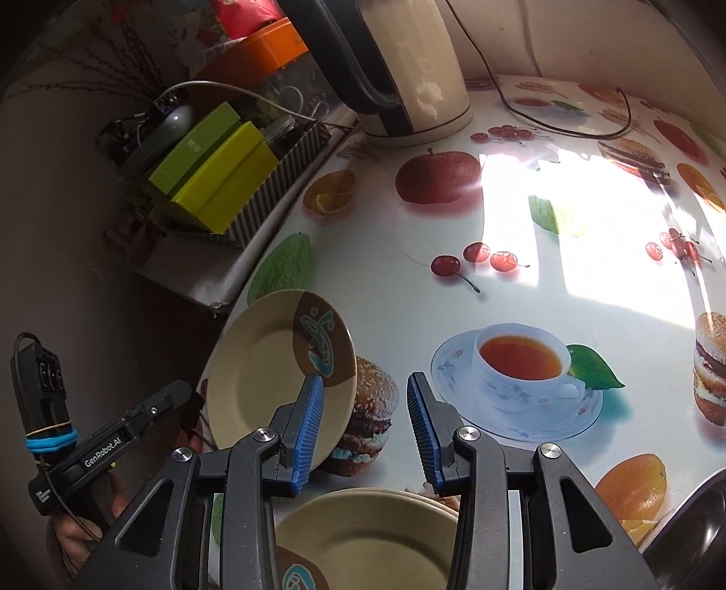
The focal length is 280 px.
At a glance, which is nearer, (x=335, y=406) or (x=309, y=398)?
(x=309, y=398)

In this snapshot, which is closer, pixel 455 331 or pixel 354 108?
pixel 455 331

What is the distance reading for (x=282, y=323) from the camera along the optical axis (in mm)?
217

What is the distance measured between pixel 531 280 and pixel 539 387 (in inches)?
2.74

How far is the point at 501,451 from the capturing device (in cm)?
6.2

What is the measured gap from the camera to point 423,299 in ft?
0.612

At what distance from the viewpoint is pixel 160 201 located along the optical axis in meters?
0.368

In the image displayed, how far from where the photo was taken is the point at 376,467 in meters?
0.151

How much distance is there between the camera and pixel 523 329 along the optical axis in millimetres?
149

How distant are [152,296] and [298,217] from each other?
0.796 m

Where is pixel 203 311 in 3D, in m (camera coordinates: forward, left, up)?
(0.326, 0.209, -0.003)

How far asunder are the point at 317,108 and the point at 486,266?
426 millimetres

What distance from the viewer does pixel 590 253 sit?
0.471 ft

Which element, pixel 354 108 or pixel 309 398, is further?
pixel 354 108

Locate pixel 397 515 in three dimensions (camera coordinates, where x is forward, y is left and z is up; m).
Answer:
(0.119, -0.019, -0.110)

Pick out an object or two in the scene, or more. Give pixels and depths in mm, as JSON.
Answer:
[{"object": "plates", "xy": [363, 540], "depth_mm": 121}]

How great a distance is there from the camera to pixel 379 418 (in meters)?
0.165

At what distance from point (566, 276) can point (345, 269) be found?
6.66 inches
